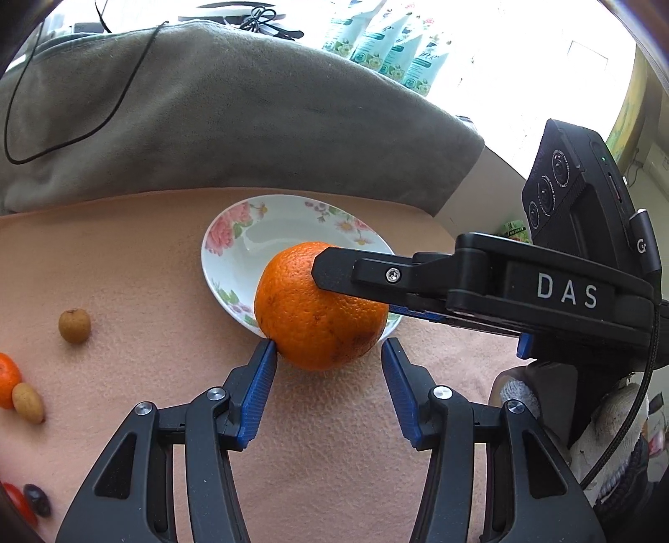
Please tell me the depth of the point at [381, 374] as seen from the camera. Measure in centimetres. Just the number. 19.1
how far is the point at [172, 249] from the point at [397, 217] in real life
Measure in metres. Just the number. 0.308
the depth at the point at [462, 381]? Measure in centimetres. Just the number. 20.7
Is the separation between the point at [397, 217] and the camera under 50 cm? yes
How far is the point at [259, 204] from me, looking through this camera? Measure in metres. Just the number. 0.243
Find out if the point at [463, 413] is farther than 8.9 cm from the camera no
